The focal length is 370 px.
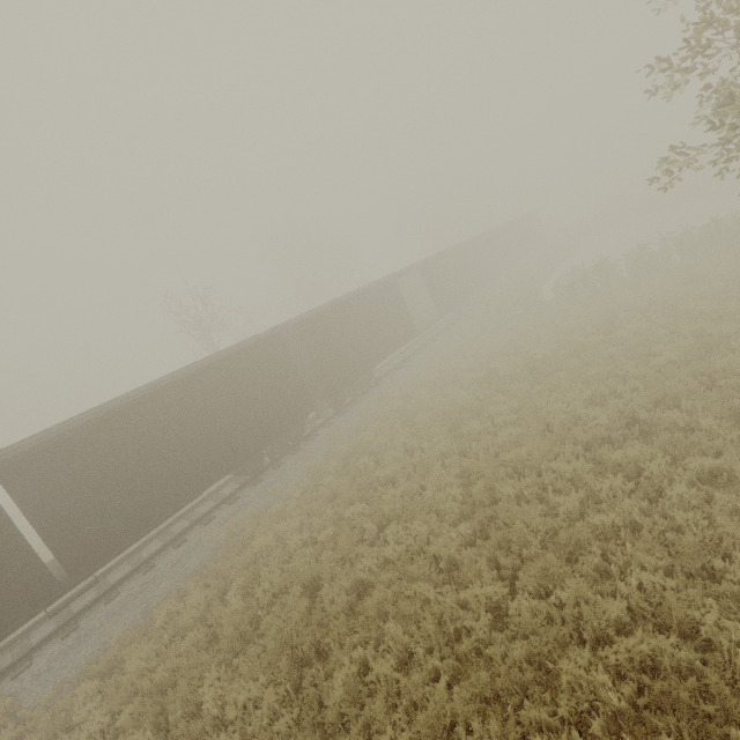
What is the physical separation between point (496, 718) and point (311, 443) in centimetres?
1172

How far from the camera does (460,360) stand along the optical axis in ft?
59.9

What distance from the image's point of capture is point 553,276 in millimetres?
33031

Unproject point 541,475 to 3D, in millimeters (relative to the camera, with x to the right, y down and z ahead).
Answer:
(4046, 2493, 8719)

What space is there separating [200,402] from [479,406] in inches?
372

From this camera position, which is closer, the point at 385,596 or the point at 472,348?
the point at 385,596

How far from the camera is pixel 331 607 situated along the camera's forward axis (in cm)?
729

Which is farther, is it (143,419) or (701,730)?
(143,419)

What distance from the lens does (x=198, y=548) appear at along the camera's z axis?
37.6ft

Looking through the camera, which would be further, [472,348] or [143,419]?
[472,348]

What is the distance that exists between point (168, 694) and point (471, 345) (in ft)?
58.0

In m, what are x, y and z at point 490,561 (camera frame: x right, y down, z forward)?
(2.25, 3.56, 6.88)

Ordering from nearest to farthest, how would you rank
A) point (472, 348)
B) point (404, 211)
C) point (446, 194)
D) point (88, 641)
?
point (88, 641)
point (472, 348)
point (446, 194)
point (404, 211)

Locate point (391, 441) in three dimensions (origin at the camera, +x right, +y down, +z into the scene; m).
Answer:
(0.81, 2.68, 13.93)

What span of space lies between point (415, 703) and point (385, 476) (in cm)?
600

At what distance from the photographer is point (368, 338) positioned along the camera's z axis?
742 inches

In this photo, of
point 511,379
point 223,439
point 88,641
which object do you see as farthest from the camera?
point 511,379

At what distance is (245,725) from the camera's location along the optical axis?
5.76m

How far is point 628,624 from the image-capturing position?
5.08 meters

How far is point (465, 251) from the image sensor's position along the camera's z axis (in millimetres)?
27969

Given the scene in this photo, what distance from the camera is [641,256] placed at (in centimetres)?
1939

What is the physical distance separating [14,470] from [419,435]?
36.4ft
